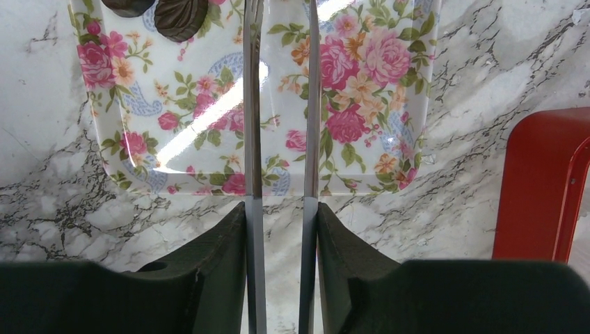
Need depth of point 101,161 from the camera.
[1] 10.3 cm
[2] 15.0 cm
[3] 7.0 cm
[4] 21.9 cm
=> 4
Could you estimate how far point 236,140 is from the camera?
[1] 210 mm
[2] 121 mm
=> 1
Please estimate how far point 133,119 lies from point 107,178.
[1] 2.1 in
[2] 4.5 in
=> 1
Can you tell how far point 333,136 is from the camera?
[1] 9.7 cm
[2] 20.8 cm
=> 2
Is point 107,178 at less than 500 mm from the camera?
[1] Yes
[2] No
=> 1
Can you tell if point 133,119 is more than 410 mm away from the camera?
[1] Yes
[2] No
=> 2
